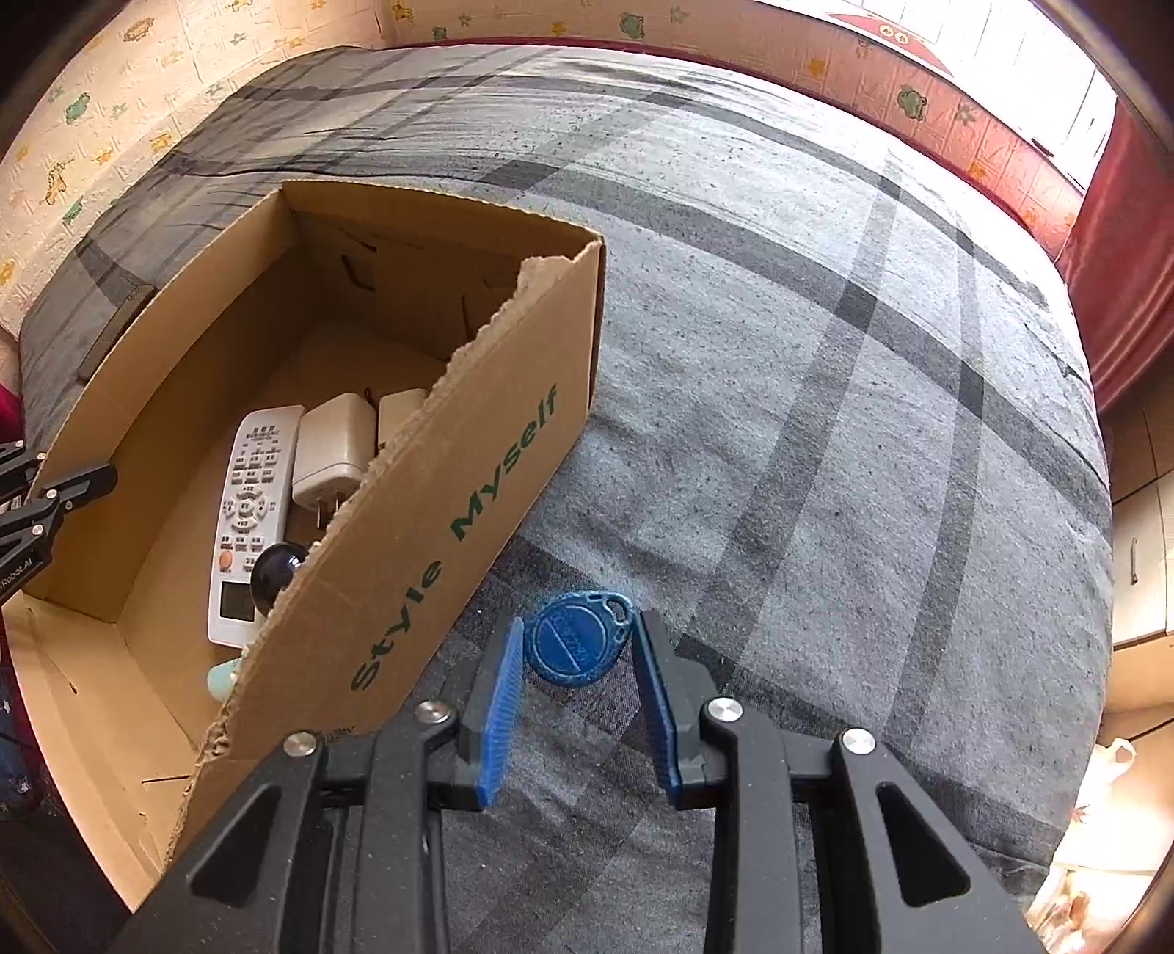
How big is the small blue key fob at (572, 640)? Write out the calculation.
Physical size ≈ 2.8 cm
Opposite edges: (551, 682), (599, 592)
Size in pixels = √((599 − 551)² + (682 − 592)²) = 102 px
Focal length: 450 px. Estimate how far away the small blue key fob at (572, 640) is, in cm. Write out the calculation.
Distance from the camera = focal length × physical size / size in pixels = 450 × 2.8 / 102 = 12.4 cm
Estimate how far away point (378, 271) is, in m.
0.205
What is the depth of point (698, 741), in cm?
7.2
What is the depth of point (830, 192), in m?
0.327
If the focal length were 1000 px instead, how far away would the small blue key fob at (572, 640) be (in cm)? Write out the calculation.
Distance from the camera = focal length × physical size / size in pixels = 1000 × 2.8 / 102 = 27.5 cm
